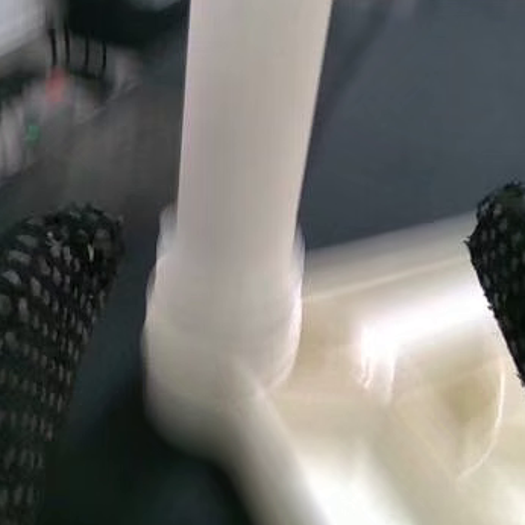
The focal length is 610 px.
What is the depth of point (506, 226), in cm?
9.0
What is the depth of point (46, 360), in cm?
7.2
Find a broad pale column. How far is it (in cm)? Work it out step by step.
Position in the image: (225, 301)
Edge pixels: (183, 129), (307, 143)
Apparent size = sqrt((307 - 183)^2 + (143 - 129)^2) = 125 px
True size: about 3.1 cm
Depth = focal length * true size / apparent size = 610 * 3.1 / 125 = 15.1 cm
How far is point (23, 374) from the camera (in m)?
0.067
